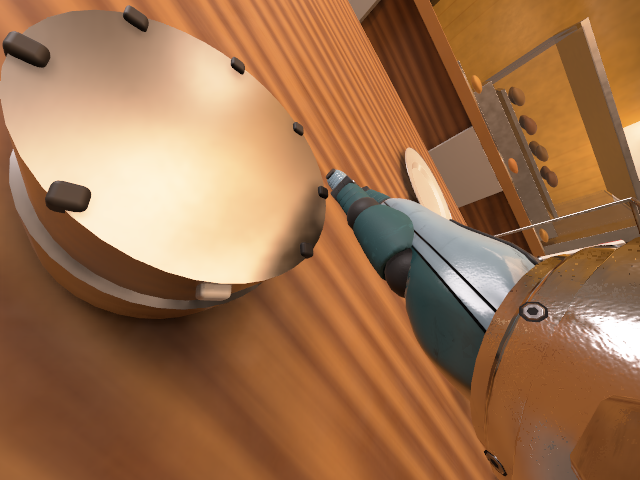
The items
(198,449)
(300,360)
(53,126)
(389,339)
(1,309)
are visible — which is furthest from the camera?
(389,339)

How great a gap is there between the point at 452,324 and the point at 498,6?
4854mm

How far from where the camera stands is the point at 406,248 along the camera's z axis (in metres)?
0.079

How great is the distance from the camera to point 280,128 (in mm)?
144

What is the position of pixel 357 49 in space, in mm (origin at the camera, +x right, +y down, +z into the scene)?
(120, -607, 718)

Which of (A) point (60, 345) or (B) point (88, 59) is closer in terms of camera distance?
(B) point (88, 59)

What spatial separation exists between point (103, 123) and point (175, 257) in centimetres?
5.1

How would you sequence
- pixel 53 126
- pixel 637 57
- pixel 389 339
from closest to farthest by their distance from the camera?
pixel 53 126, pixel 389 339, pixel 637 57

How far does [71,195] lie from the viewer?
6.3 centimetres

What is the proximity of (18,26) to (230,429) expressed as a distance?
0.299 meters

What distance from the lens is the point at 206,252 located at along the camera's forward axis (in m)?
0.086

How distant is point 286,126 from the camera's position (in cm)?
14.9

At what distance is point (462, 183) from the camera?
1.333 meters

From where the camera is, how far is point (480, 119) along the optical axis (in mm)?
1150

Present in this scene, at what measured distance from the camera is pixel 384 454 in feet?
0.803

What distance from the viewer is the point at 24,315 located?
111 millimetres

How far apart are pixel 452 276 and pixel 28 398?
7.36 inches

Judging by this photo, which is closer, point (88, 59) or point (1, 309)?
point (88, 59)

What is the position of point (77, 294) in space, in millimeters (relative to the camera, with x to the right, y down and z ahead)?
(-128, 29, 119)

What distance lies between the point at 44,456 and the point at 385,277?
6.80 inches

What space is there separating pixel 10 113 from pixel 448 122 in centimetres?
157.4

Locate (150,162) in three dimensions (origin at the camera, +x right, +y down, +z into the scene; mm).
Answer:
(-62, -28, 83)

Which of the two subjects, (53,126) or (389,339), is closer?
(53,126)
